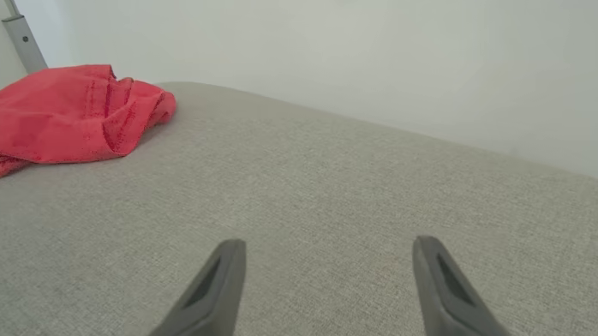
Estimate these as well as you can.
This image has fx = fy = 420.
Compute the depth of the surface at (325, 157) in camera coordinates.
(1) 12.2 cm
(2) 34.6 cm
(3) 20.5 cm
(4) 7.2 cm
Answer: 2
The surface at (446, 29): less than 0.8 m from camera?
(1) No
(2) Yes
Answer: 2
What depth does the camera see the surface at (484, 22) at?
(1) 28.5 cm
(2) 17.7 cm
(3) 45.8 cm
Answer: 3
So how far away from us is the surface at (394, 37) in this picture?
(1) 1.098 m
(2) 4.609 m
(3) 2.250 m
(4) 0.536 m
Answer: 4
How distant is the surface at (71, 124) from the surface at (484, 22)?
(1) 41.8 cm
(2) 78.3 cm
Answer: 1
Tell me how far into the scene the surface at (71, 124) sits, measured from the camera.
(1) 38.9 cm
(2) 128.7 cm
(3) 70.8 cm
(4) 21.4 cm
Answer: 1
